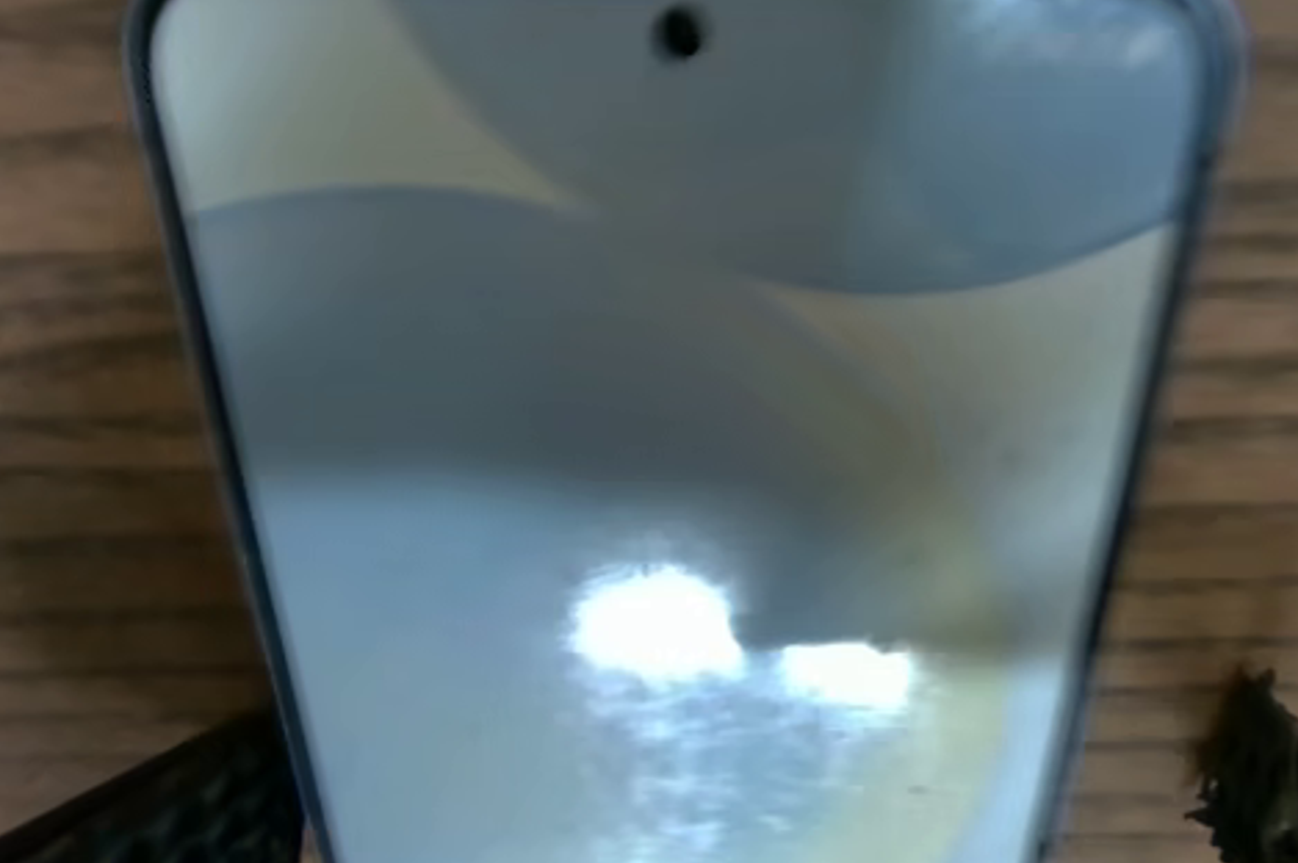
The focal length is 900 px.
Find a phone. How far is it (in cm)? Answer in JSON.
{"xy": [684, 244], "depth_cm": 6.8}
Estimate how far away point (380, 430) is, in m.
0.074
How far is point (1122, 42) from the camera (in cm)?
6.3
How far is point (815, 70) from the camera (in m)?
0.063
